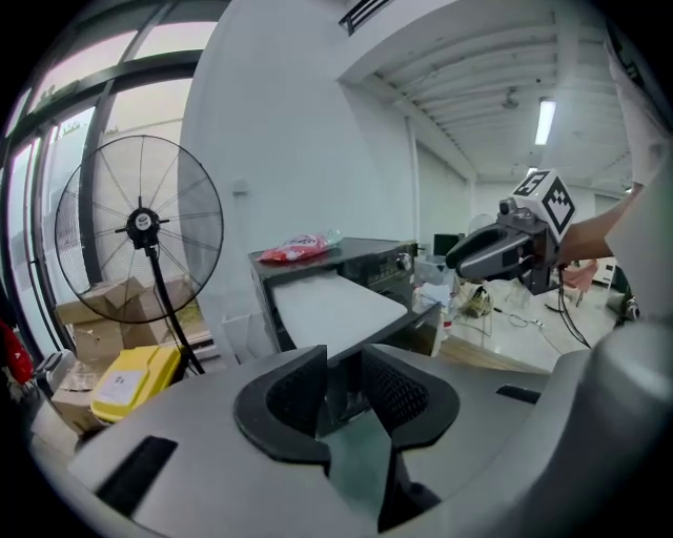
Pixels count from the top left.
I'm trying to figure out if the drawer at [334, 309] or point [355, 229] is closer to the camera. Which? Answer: drawer at [334, 309]
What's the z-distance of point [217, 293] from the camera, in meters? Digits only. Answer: 0.833
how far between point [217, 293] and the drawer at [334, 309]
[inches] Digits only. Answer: 36.9
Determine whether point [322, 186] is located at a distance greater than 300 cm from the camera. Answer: no
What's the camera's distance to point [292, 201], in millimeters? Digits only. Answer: 1024
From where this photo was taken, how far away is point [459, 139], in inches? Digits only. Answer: 83.6
